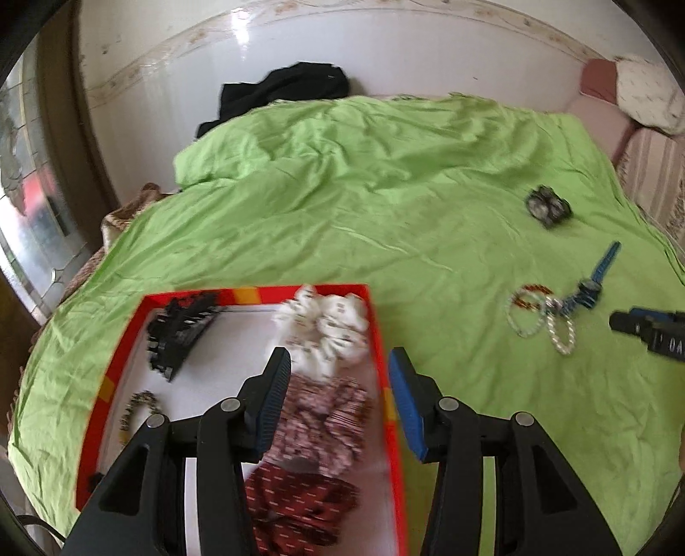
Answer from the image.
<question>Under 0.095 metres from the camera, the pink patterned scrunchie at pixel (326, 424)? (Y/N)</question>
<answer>N</answer>
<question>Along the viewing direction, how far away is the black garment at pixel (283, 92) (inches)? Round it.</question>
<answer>approximately 19 inches</answer>
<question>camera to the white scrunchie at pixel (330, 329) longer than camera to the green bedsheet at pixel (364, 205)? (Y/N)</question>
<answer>N</answer>
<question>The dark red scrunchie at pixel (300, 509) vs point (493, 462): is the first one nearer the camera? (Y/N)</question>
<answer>Y</answer>
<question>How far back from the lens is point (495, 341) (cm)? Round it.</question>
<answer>approximately 22 centimetres</answer>
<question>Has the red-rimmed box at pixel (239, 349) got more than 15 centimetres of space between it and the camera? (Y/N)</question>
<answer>Y</answer>
